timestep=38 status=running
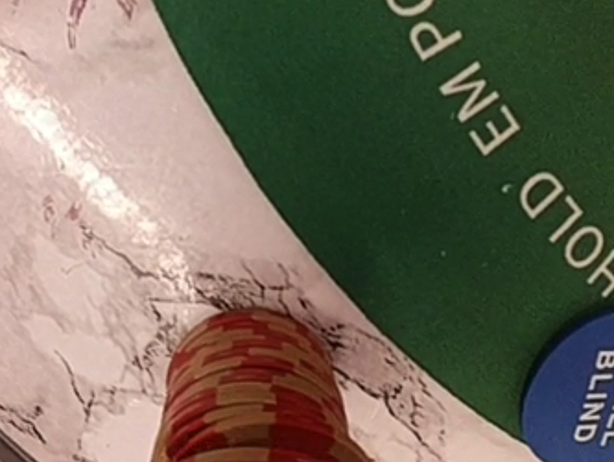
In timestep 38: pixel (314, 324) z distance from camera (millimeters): 149
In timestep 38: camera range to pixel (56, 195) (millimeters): 138
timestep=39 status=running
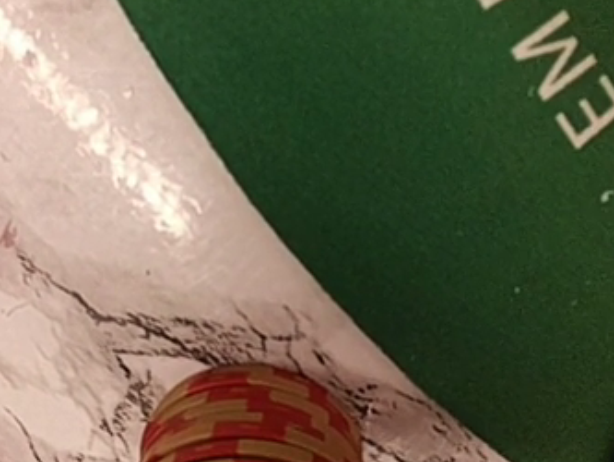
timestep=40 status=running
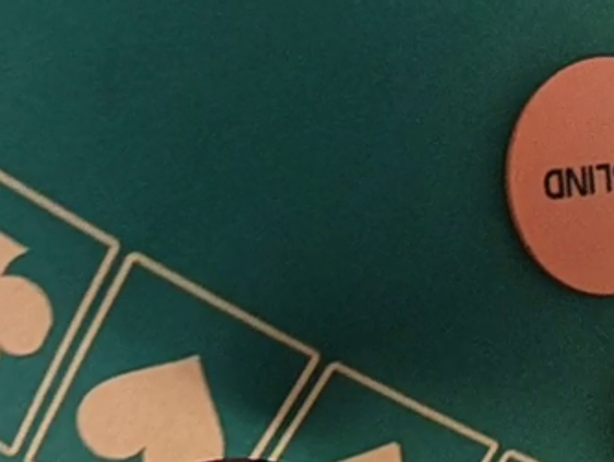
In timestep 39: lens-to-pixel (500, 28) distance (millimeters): 84
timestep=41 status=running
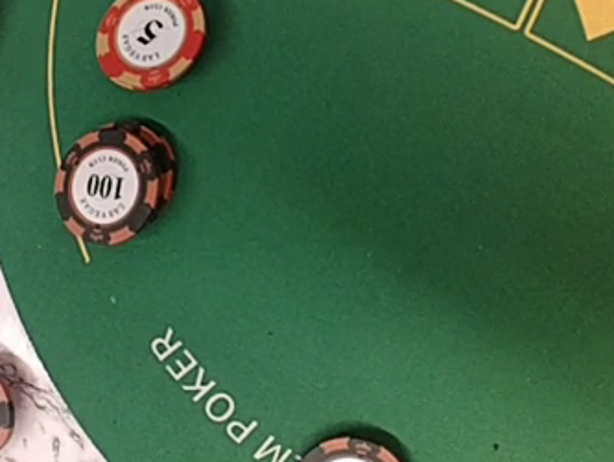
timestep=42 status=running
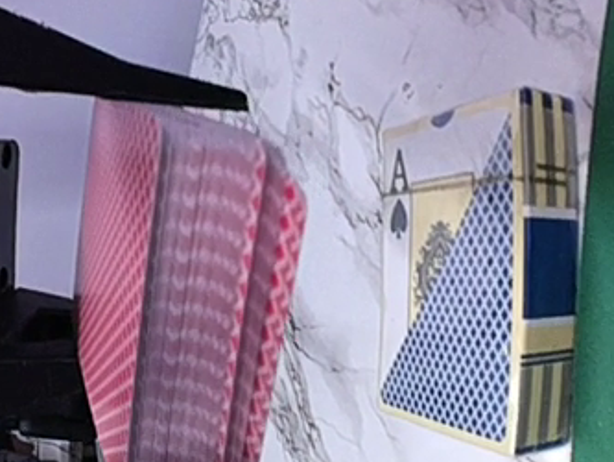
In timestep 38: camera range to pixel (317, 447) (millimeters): 100
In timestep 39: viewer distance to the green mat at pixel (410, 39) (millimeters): 85
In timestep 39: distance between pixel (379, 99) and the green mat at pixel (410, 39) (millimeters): 9
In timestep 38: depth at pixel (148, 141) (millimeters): 135
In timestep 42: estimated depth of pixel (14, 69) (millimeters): 130
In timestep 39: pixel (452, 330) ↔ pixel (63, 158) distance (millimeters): 68
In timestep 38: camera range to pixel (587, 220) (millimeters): 140
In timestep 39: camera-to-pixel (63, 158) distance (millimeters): 95
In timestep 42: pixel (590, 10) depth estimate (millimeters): 149
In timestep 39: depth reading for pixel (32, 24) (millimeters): 88
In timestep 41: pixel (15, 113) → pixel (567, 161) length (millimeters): 207
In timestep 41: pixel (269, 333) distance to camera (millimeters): 212
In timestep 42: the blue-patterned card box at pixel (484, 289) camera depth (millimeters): 157
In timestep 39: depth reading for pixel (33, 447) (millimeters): 117
